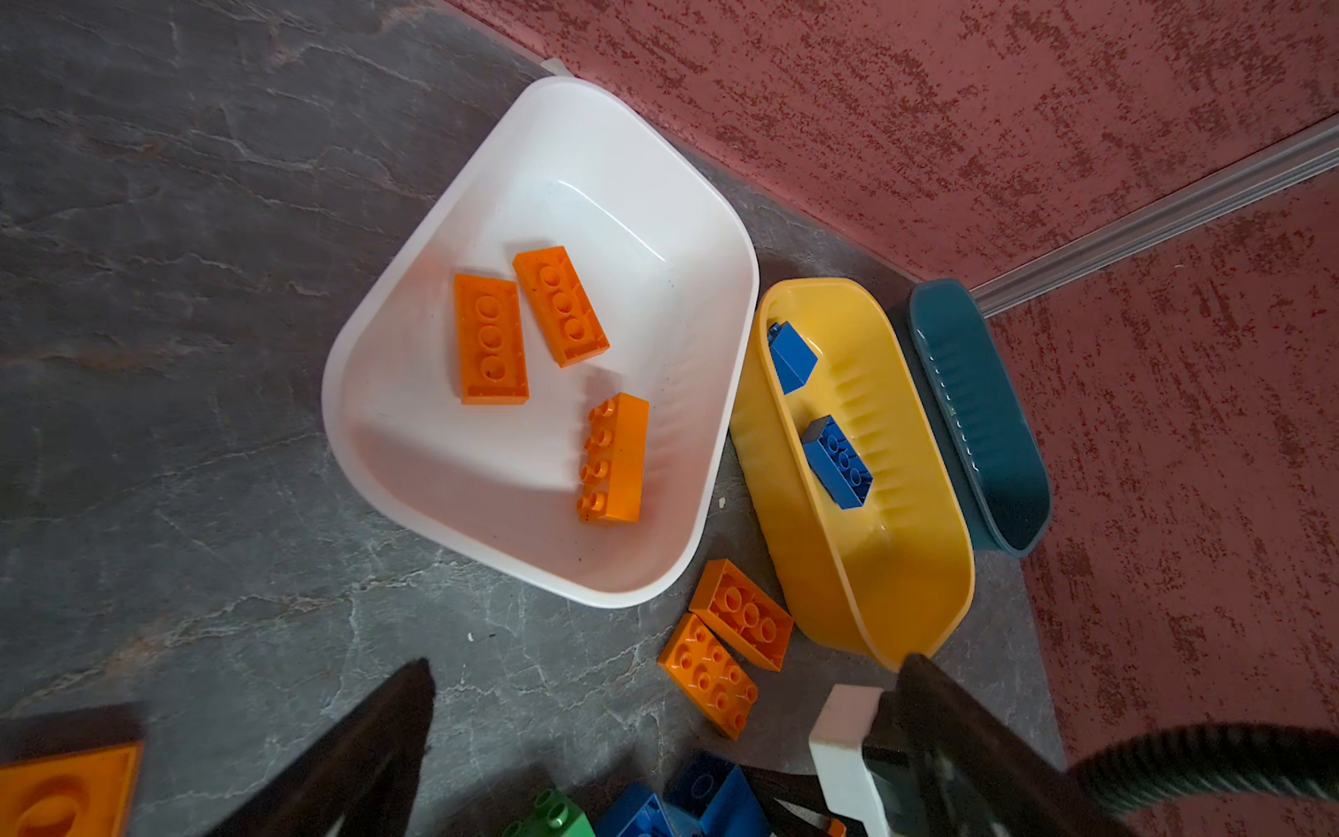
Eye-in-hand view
Operator: To carry the blue brick near (792, 356) over to the orange brick near (546, 271), should the arm head toward the right side of the frame?
Robot: No.
Operator: Supposing the image were spun a quarter turn twice, would the orange brick near (546, 271) lie to the right or left of the blue brick near (792, 356)?
Robot: Right.
Operator: Which of the orange brick near (546, 271) or the white container near (574, 178) would need the larger backdrop to be photographed in full?
Robot: The white container.
Operator: After setting the jaws for the white container near (574, 178) and then reaching for the orange brick near (546, 271), is the jaw gap too narrow or too wide?
Robot: Too wide.
